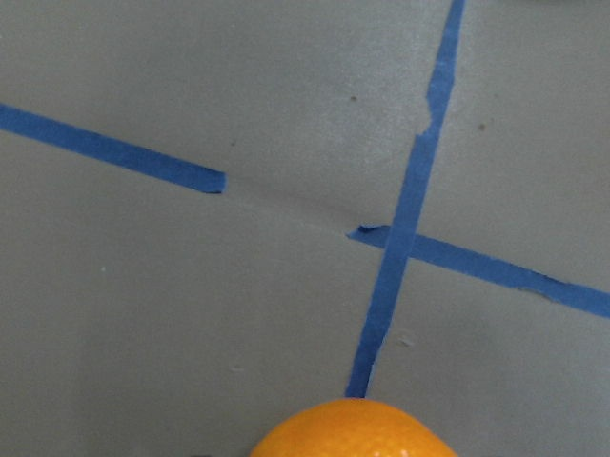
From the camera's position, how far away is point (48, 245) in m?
0.168

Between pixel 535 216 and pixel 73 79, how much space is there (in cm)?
19.8

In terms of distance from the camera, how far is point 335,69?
188 mm

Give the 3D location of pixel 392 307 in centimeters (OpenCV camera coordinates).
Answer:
(3.4, 3.2, 17.3)

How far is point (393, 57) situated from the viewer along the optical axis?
0.626 ft

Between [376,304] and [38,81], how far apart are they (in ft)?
0.536

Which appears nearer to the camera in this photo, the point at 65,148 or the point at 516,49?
the point at 65,148

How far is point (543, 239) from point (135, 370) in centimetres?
17.0

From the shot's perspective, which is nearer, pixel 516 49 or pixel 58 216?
pixel 58 216

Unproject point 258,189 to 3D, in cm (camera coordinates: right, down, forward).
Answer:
(-1.9, -1.5, 17.7)

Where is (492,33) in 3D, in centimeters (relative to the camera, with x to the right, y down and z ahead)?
(8.4, -8.6, 19.6)

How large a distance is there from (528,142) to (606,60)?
0.188 feet

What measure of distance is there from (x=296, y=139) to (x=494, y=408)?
0.132 metres

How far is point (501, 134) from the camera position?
188mm

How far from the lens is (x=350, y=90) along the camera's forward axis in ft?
0.613

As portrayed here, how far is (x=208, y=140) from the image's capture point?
7.04 inches

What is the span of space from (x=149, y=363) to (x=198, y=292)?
0.031 m

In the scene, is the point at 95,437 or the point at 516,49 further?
the point at 516,49

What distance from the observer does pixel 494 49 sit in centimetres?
19.5

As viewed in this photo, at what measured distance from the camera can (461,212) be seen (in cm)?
18.1

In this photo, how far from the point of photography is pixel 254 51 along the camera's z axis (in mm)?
187
